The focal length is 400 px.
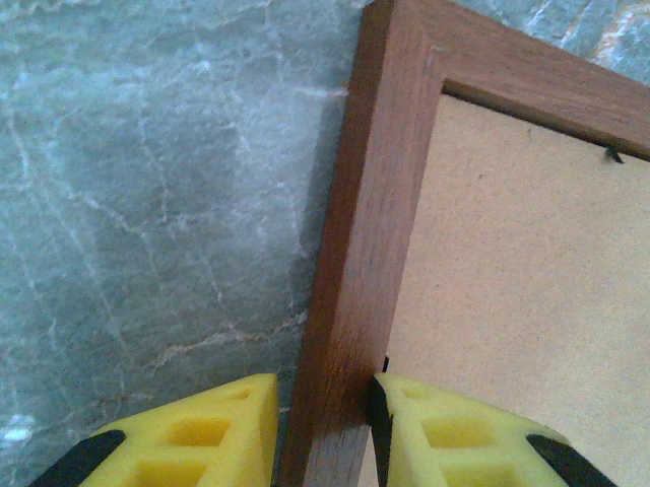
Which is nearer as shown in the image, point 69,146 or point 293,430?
point 69,146

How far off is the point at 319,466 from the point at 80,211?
0.076 meters

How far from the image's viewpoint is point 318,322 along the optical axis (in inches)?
3.67

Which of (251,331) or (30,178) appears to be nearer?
(30,178)

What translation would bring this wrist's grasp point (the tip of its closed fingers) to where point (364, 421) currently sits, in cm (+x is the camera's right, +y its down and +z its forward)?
(0.9, 0.8, 0.2)

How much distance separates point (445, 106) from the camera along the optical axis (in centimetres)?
9.7

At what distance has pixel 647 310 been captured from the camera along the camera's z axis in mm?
146

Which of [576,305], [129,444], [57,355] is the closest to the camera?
[129,444]

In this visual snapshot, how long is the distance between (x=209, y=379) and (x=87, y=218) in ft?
0.147

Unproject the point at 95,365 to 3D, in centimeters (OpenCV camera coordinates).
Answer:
(-4.8, 2.6, 8.5)

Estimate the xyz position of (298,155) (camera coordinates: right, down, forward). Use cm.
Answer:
(-0.5, -2.0, 9.2)

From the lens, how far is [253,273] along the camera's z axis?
0.306 ft

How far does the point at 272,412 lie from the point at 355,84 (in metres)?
0.076

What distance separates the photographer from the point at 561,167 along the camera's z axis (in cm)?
11.6

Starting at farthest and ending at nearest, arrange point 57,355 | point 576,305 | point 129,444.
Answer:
point 576,305 > point 57,355 > point 129,444

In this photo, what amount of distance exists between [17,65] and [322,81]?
0.058 metres

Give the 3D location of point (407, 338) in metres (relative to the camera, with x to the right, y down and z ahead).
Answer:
(0.024, 0.025, 0.107)

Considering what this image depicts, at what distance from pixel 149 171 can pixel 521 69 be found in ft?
0.288

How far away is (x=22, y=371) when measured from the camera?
0.080m

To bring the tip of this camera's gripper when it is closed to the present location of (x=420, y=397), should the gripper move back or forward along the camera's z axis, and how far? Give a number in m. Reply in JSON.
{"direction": "back", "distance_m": 0.017}

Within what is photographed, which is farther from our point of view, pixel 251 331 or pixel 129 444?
pixel 251 331

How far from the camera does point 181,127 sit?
8.2 centimetres

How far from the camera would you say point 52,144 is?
0.075 m

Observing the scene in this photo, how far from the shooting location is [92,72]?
7.5 cm

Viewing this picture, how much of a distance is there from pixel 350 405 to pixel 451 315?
0.039m

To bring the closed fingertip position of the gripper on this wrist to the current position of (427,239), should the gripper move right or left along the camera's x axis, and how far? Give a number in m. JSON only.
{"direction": "right", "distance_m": 0.027}

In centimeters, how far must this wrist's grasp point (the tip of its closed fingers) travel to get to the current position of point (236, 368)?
2.2
